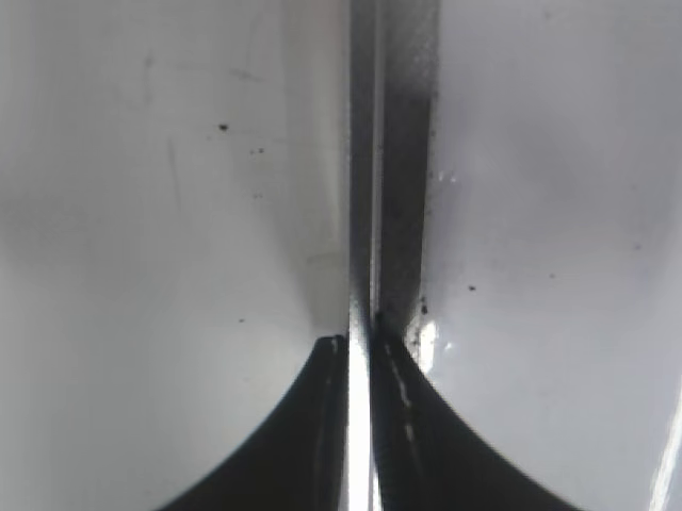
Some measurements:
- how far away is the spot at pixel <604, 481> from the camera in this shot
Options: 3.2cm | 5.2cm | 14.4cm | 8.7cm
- 14.4cm
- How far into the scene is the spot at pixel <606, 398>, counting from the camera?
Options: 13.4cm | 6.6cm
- 13.4cm
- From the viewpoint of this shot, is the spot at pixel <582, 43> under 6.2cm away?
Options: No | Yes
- No
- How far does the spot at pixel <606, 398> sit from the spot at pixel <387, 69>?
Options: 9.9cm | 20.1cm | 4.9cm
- 9.9cm
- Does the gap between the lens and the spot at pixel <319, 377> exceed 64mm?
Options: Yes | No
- Yes
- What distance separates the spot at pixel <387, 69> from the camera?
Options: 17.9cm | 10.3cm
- 10.3cm
